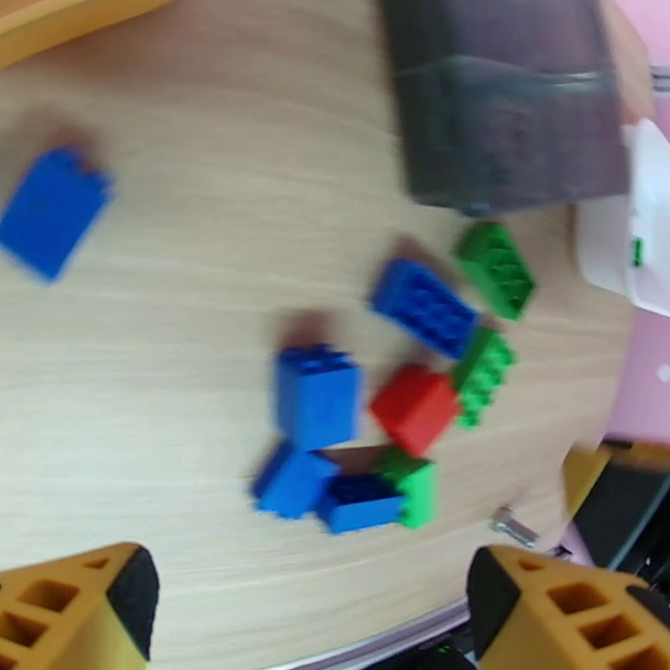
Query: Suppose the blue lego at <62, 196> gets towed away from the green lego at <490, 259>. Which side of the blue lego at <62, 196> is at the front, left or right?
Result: left
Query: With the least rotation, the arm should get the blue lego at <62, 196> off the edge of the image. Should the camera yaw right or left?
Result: right
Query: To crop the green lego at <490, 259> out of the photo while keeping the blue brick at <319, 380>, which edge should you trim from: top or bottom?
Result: top
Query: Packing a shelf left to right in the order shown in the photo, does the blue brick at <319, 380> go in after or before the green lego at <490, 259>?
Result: before
